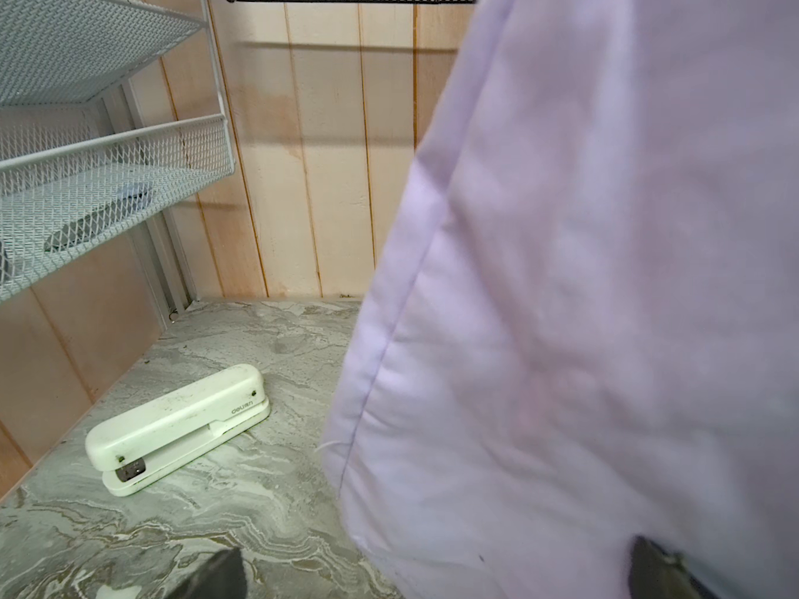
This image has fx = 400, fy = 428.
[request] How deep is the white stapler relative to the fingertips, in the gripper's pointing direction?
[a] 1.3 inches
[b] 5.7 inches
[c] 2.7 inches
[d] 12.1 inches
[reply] [b] 5.7 inches
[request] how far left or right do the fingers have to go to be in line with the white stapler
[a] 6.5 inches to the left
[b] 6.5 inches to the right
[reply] [a] 6.5 inches to the left
